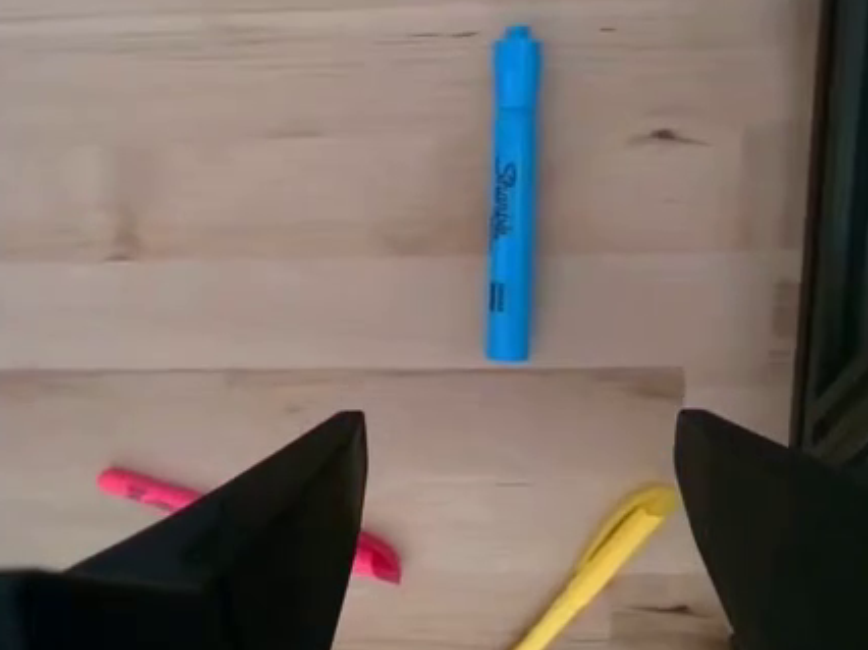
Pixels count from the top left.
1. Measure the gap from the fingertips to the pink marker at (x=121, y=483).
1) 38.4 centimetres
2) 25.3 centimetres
2
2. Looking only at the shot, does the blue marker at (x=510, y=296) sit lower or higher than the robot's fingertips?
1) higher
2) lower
1
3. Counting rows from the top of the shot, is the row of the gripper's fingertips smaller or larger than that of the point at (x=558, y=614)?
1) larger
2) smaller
2
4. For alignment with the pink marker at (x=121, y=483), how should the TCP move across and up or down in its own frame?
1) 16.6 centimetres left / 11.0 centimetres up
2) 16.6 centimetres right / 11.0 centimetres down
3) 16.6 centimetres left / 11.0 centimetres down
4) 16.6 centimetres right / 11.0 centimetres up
3
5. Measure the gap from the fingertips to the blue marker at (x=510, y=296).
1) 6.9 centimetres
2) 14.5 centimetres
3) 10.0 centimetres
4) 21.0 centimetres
2
